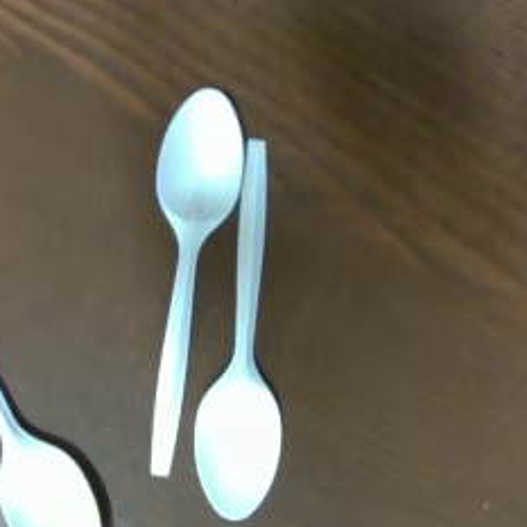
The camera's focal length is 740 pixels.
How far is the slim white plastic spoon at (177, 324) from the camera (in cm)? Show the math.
Actual span: about 17.0 cm
Edge pixels: (156, 475), (211, 88)
Span in pixels = sqrt((211 - 156)^2 + (475 - 88)^2) = 391 px
Distance from the camera = focal length * actual span / span in pixels = 740 * 17.0 / 391 = 32.2 cm
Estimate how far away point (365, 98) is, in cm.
33.8
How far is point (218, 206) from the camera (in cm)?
32.1
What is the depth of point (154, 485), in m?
0.323
